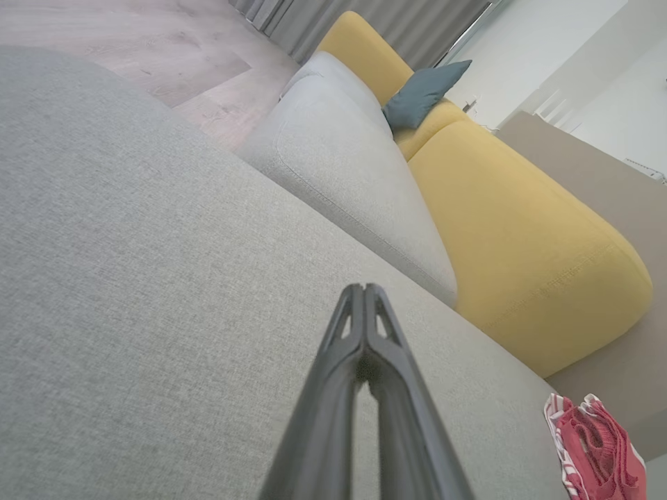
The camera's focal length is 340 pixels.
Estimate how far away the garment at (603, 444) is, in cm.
41.1
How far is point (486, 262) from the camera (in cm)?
86.7
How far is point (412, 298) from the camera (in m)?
0.47
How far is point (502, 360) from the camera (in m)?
0.56
